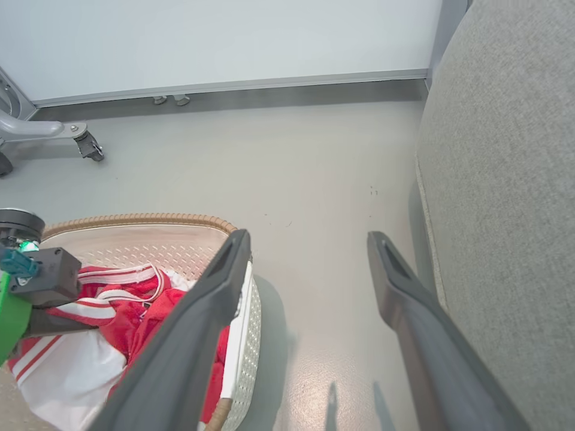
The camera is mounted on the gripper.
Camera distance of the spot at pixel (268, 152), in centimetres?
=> around 60.2 cm
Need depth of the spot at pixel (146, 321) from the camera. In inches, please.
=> around 13.6 in
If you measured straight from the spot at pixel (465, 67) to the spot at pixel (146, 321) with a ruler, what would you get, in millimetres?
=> around 414 mm
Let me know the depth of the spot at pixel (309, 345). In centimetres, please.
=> around 38.1 cm
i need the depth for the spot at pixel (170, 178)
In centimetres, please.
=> around 60.5 cm
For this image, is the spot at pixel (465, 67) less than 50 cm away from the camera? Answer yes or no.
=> yes
